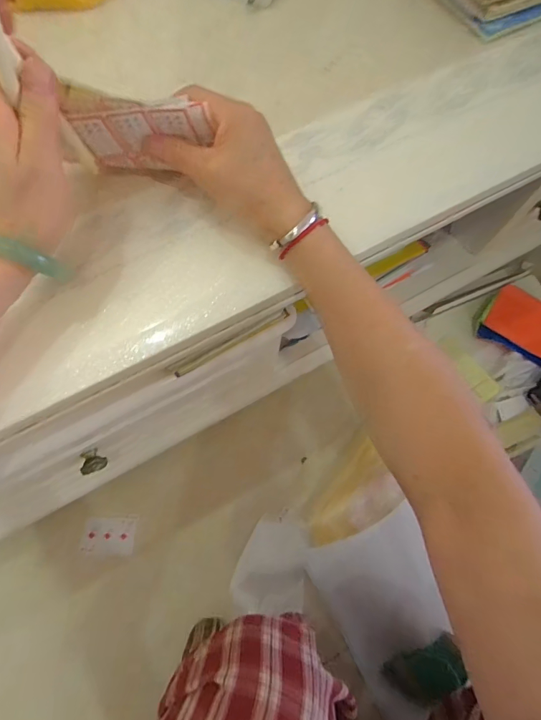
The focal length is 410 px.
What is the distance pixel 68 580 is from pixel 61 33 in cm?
72.8

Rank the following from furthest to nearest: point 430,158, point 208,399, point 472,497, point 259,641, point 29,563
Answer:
point 29,563, point 208,399, point 430,158, point 259,641, point 472,497

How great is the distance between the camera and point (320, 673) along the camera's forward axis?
12.14 inches

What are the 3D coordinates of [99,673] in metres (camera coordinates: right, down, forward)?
(-0.256, 0.467, 0.628)

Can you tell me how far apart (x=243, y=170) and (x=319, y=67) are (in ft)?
0.68

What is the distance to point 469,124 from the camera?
37.5 centimetres

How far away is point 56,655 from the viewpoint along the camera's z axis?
634mm

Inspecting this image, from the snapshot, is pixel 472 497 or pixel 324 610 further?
pixel 324 610

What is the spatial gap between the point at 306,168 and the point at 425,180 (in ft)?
0.35

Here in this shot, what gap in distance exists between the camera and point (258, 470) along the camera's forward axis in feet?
2.32

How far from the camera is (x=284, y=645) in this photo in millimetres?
320

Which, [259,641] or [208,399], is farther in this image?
[208,399]

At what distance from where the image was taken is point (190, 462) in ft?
2.30

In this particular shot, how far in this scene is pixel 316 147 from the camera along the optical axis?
0.36 meters

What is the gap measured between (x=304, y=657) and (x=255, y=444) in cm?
40.5

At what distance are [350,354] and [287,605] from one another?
0.53m

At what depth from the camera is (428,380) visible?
25.0 cm

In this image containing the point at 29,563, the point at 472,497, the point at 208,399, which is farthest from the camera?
the point at 29,563

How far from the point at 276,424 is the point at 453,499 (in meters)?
0.48

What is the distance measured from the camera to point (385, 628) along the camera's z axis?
59.2 cm

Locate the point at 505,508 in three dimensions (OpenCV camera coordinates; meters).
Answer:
(0.132, 0.083, 0.231)

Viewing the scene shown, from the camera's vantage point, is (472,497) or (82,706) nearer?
(472,497)

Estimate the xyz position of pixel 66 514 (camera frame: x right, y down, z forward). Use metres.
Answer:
(-0.327, 0.246, 0.663)
